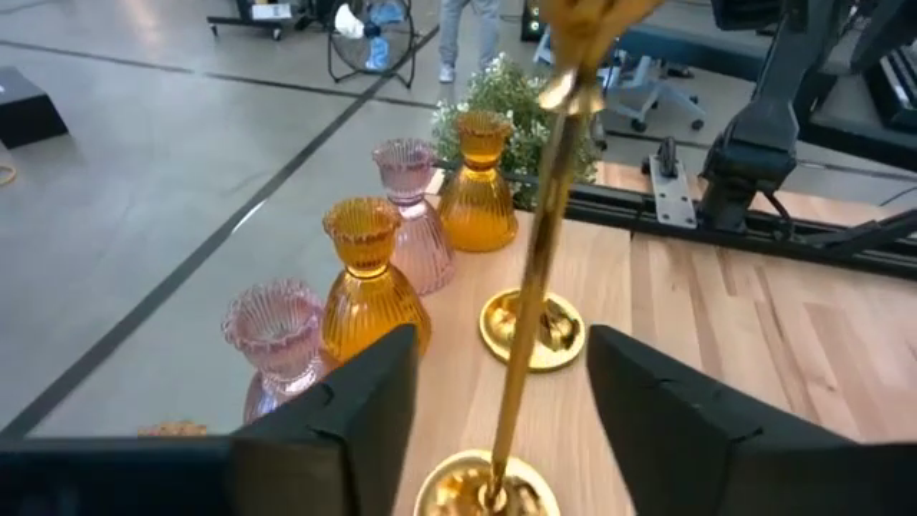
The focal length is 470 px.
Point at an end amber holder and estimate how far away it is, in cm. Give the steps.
Pixel: (476, 205)
Edges: (471, 111), (479, 251)
Apparent size = √((479 − 471)² + (251 − 111)²) = 140 px
Physical size ≈ 10.2 cm
Depth = focal length × physical size ÷ apparent size = 470 × 10.2 ÷ 140 = 34.2 cm
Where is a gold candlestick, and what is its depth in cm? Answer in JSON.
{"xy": [482, 482], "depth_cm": 21.9}
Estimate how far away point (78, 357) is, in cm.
141.4
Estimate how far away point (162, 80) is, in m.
2.993
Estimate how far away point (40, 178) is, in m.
2.122
